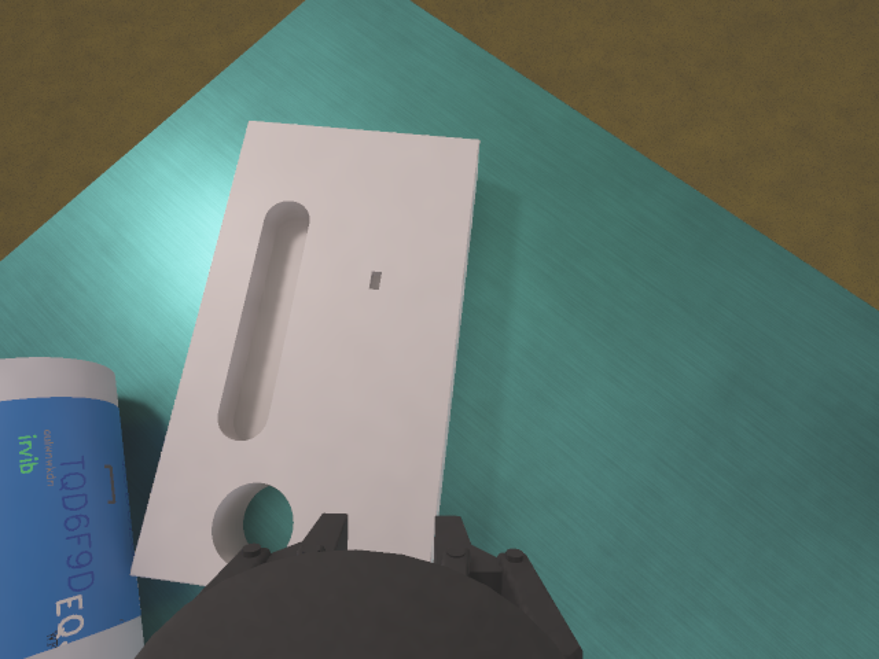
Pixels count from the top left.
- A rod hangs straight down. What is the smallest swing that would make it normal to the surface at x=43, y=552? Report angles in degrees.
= 46
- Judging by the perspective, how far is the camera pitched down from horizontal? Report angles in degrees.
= 73
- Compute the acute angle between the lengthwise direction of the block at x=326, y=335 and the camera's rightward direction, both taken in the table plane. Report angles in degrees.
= 83
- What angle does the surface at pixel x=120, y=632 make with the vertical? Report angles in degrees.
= 5
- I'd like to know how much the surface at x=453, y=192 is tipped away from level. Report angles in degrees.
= 0
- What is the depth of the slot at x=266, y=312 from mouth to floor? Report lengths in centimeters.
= 1.5
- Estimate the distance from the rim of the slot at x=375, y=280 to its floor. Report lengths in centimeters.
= 0.5
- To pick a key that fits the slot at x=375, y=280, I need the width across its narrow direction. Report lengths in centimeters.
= 0.4
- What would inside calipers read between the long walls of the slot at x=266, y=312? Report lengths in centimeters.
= 2.0
